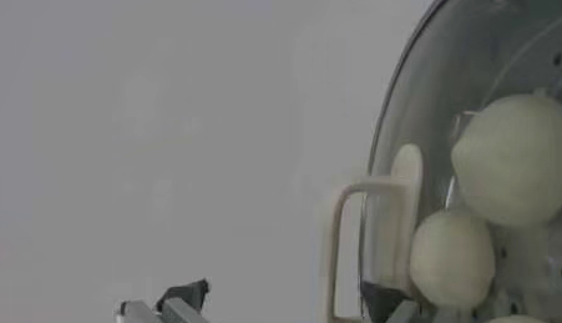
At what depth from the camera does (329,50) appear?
0.52 meters

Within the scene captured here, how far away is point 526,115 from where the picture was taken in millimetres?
246

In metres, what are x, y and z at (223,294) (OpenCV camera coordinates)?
(-0.072, 0.168, 0.505)

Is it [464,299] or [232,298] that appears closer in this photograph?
[464,299]

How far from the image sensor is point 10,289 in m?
0.49

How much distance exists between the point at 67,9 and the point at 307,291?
0.45 m

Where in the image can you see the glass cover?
[521,31]

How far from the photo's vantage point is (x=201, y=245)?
0.50m

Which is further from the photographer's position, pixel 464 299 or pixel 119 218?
pixel 119 218

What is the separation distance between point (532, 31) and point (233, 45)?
1.106 ft

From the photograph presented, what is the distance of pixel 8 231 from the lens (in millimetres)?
490

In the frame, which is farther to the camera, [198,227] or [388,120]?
[198,227]

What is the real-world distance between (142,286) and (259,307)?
149 mm

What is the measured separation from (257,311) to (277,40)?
1.106ft

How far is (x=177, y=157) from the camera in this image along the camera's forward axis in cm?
50.0

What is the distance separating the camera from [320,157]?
1.691 feet

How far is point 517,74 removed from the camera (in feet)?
0.87

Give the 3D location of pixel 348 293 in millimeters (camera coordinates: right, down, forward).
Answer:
(88, 172, 525)
